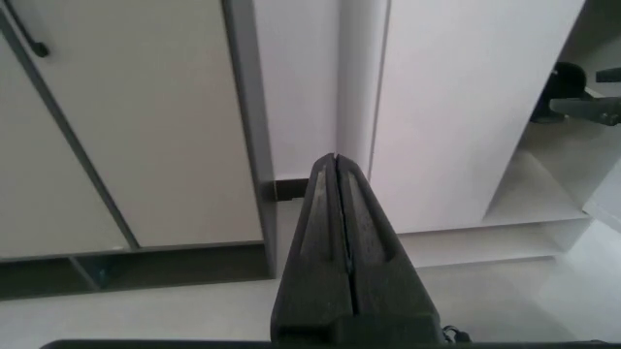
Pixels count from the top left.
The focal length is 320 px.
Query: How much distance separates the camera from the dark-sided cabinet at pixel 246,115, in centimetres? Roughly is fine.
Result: 37
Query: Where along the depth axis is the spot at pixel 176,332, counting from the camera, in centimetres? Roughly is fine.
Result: 52
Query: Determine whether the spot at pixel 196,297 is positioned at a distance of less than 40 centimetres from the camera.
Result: no
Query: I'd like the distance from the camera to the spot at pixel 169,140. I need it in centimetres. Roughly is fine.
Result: 38
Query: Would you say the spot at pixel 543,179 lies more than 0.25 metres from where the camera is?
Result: yes
